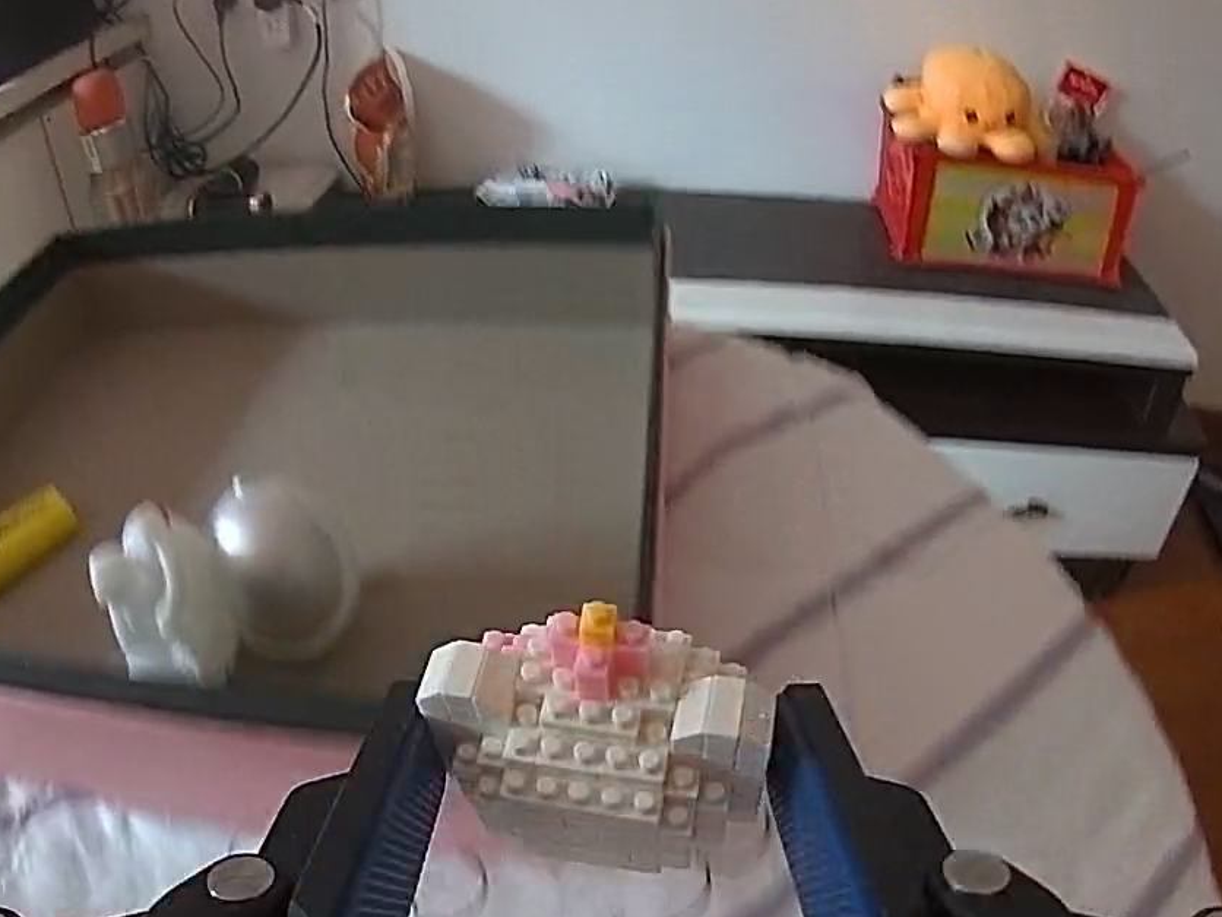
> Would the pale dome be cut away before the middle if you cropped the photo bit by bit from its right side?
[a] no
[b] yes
[a] no
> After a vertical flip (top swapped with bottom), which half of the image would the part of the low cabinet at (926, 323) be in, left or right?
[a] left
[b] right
[b] right
